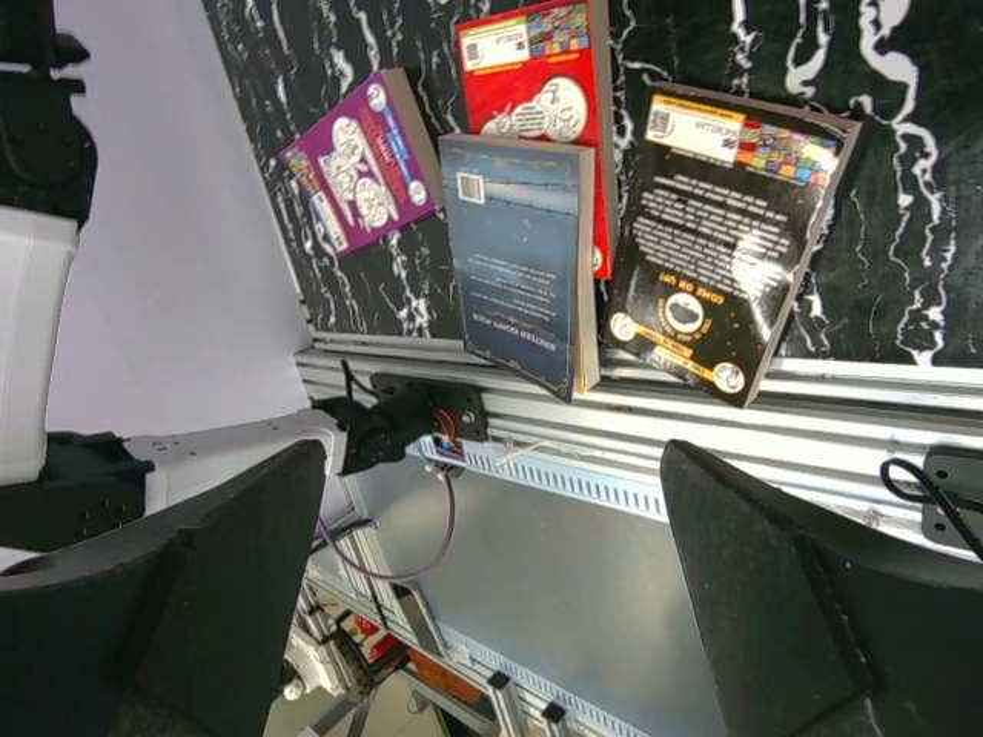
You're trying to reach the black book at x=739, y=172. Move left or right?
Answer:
Right.
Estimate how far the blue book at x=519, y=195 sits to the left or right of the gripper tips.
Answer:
2.1 cm right.
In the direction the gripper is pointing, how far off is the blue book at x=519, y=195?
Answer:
33.0 cm.
